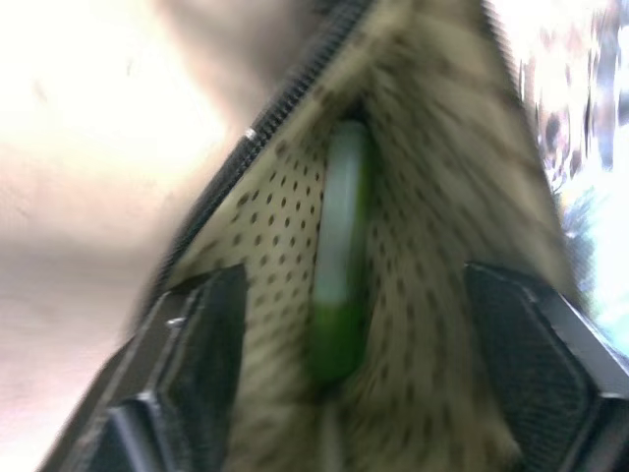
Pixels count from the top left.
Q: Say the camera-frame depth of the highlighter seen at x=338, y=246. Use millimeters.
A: Roughly 135 mm from the viewpoint.
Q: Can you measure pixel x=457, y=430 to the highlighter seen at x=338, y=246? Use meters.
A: I'd say 0.066 m.
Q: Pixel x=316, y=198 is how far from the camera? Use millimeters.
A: The depth is 132 mm.
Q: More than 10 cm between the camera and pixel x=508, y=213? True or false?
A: false
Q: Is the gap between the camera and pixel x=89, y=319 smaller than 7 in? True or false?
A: true
